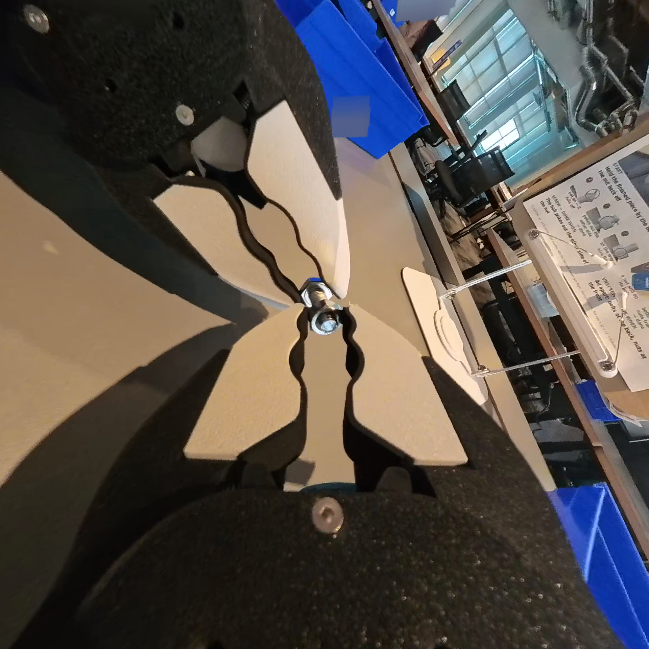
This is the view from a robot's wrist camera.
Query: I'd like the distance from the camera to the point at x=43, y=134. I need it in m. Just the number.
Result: 0.145
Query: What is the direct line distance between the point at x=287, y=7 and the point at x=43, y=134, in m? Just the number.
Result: 0.493
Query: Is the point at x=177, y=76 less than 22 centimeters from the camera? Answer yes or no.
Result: Yes.
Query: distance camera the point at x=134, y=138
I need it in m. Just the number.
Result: 0.099
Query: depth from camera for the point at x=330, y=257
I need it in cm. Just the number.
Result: 13.4
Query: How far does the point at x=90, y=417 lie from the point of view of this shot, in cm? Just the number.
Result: 11.6
